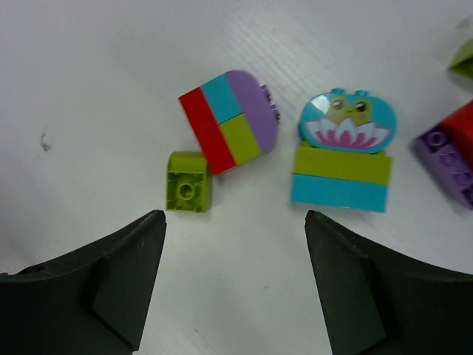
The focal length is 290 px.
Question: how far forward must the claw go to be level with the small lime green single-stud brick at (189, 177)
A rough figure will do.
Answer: Counting only the direction the gripper points, the small lime green single-stud brick at (189, 177) is ahead of the jaw tips by 6 cm.

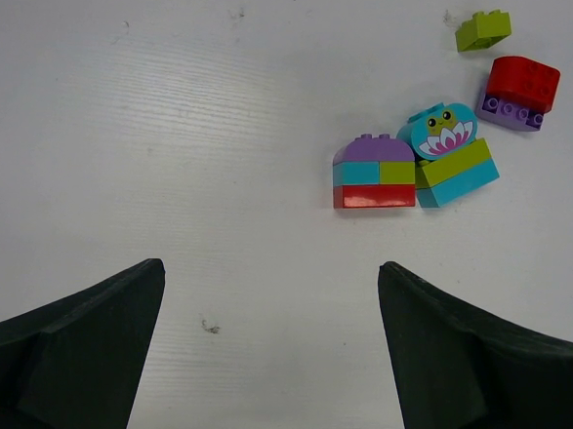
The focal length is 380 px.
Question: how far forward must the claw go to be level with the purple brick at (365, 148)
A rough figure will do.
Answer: Counting only the direction the gripper points, the purple brick at (365, 148) is ahead of the jaw tips by 16 cm.

